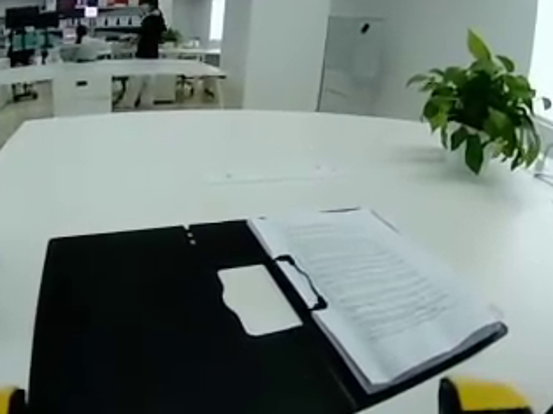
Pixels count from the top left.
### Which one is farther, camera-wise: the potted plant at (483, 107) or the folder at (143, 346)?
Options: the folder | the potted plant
the potted plant

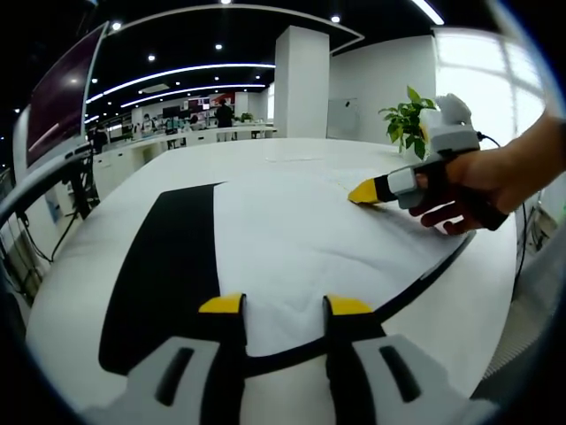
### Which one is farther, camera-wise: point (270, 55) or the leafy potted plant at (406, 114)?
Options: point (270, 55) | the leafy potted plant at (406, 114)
point (270, 55)

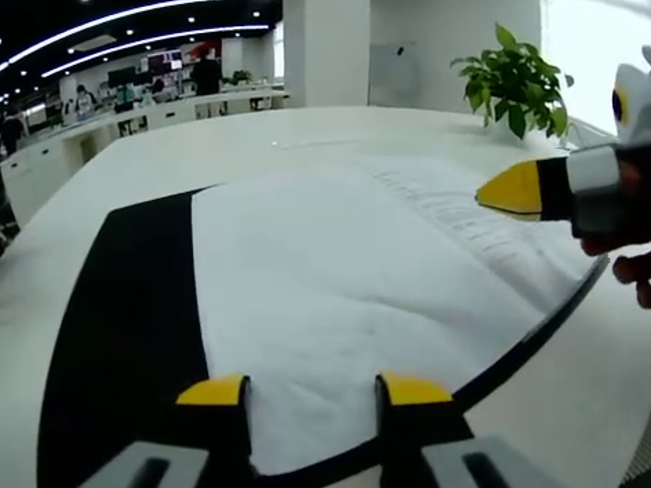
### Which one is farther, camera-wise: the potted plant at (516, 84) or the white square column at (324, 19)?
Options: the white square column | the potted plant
the white square column

